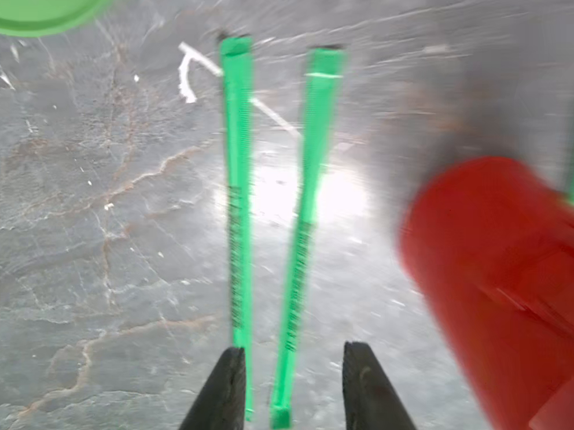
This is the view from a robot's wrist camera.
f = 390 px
Say whether the spot at pixel (387,285) sits closer to the lens than the spot at pixel (225,15) does. No
Which object lies further away from the lens, the spot at pixel (194,172) or the spot at pixel (488,315)? The spot at pixel (194,172)
distance from camera to the spot at pixel (120,114)? In inches, please. 6.9 inches
I'd like to know which is nearer the camera: the spot at pixel (103,348) or the spot at pixel (187,77). The spot at pixel (187,77)
